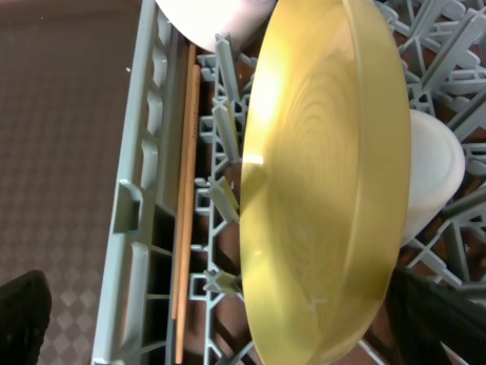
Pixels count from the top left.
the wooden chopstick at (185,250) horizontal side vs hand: Left
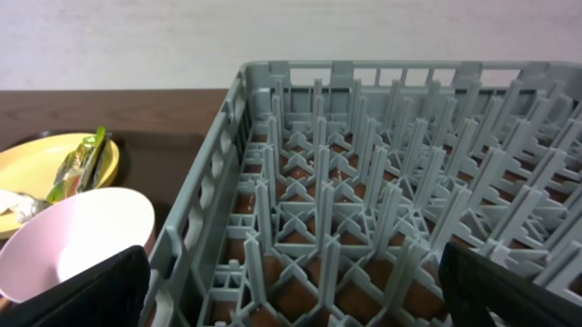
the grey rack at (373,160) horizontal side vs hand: Right
